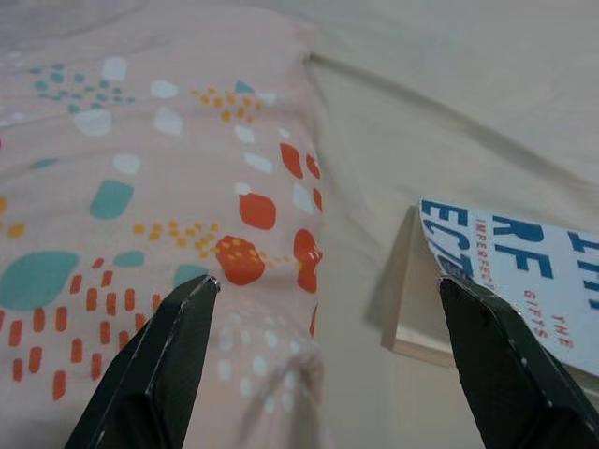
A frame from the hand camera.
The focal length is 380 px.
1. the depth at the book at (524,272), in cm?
Estimated at 28.9 cm.
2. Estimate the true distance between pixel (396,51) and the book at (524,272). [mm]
Straight line: 411 mm.
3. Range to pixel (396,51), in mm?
Pixel (396,51) sits about 572 mm away.
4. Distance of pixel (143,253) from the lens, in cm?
I'd say 17.4 cm.
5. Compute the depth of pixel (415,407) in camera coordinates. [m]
I'd estimate 0.254 m.
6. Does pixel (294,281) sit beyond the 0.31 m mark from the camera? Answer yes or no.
no
